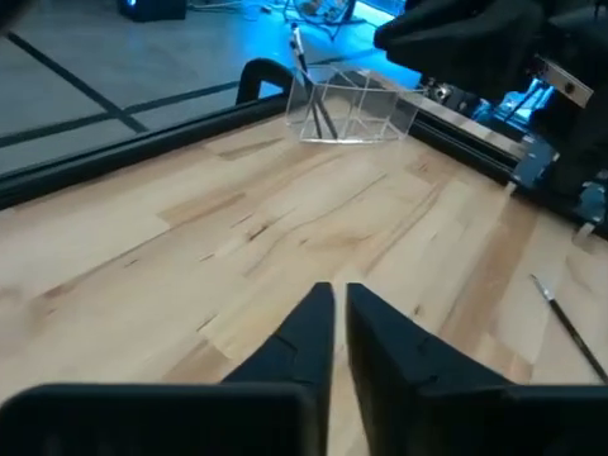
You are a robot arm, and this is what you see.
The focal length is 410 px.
From where the picture was taken, the spot at 528,248 is about 47 cm away.
From where the picture was taken, the spot at 115,336 is about 27 cm away.
From where the picture was taken, the spot at 414,181 is about 53 cm away.
